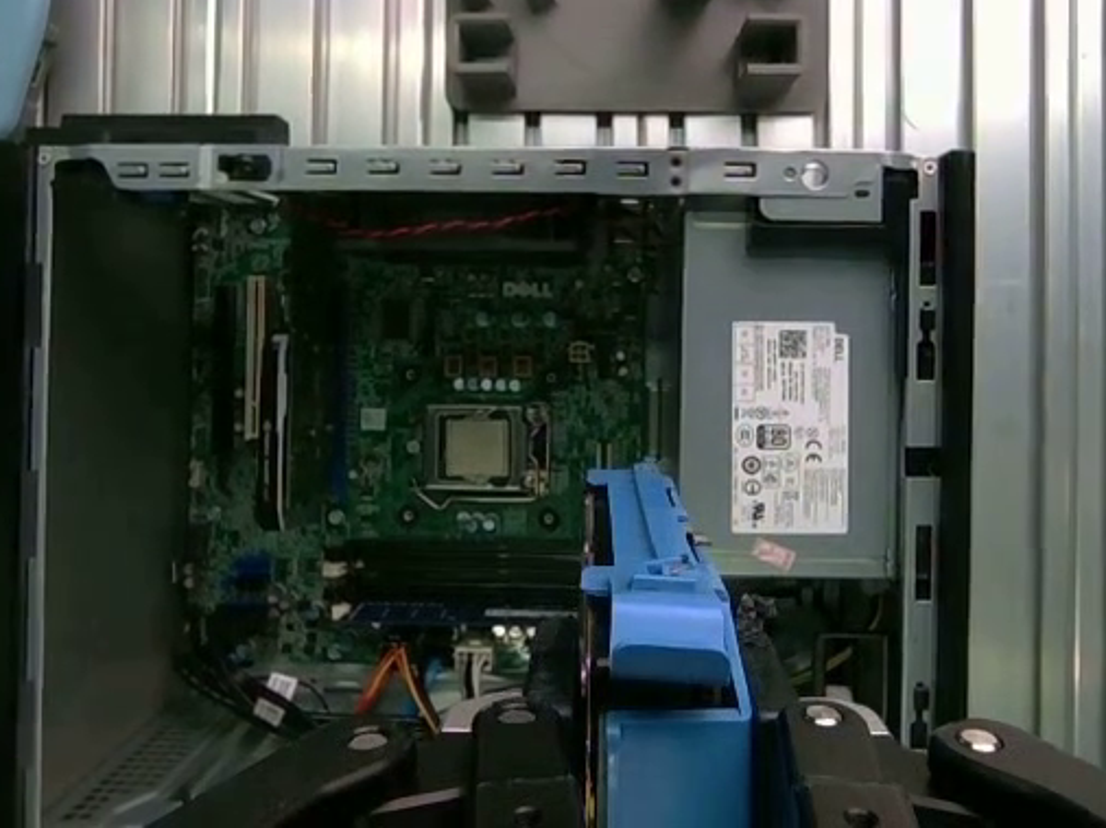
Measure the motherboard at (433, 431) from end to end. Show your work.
Actual span ~ 24.7 cm
Endpoints: (193, 428), (654, 435)
Span in pixels = sqrt((654 - 193)**2 + (435 - 428)**2) = 461 px
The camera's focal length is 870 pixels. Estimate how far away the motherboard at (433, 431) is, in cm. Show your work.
Distance from the camera = focal length * actual span / span in pixels = 870 * 24.7 / 461 = 46.6 cm
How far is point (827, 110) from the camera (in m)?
0.473
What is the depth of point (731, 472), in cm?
31.5
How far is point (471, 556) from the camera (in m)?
0.452
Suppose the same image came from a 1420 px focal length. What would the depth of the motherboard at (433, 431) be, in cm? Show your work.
Distance from the camera = focal length * actual span / span in pixels = 1420 * 24.7 / 461 = 76.1 cm
